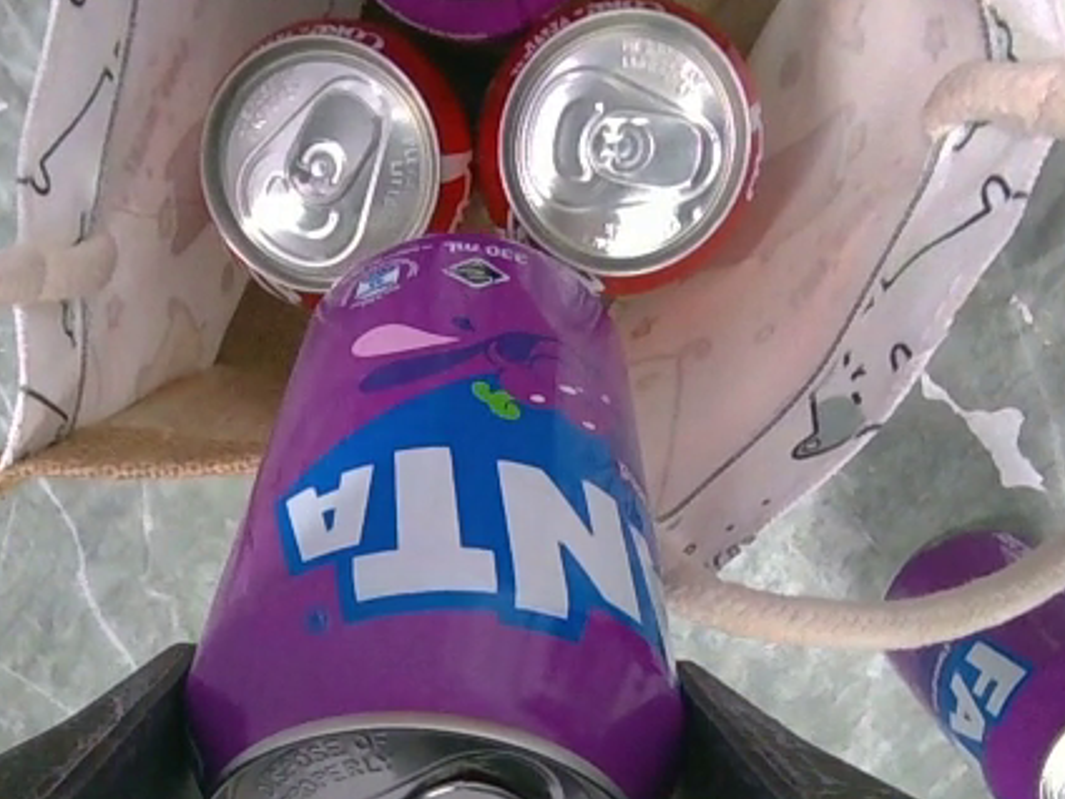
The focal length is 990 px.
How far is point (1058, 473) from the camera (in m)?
0.337
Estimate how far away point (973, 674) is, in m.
0.281
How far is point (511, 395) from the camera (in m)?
0.139
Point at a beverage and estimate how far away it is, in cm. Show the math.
Location: (335, 131)
Endpoints: (212, 212), (449, 85)
Apparent size = sqrt((449 - 212)**2 + (212 - 85)**2) = 269 px
Actual size ~ 6.0 cm
Depth = focal length * actual size / apparent size = 990 * 6.0 / 269 = 22.1 cm
